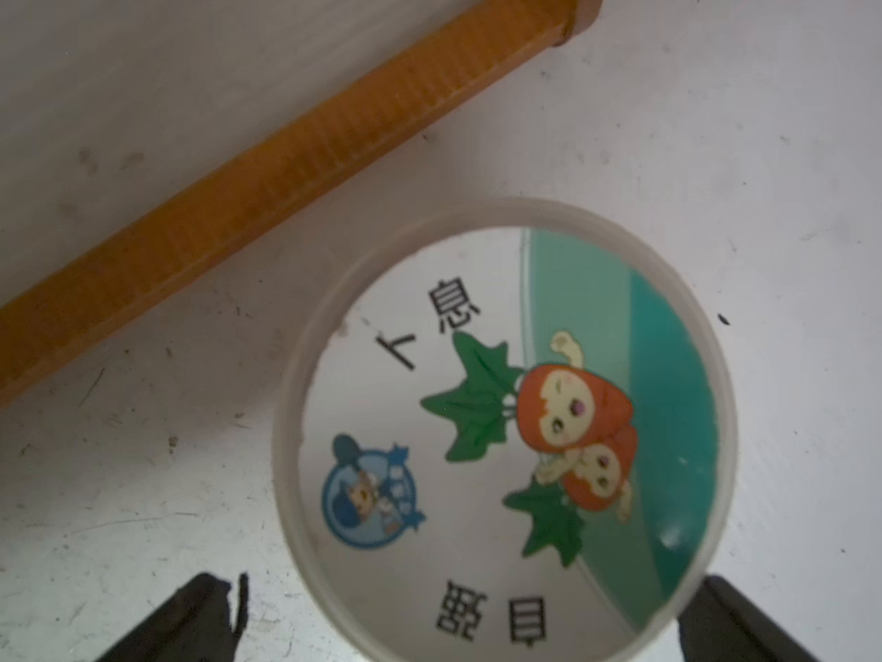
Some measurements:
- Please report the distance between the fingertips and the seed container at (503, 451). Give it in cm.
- Approximately 3.5 cm.
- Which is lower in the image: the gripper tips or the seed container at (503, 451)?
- The gripper tips.
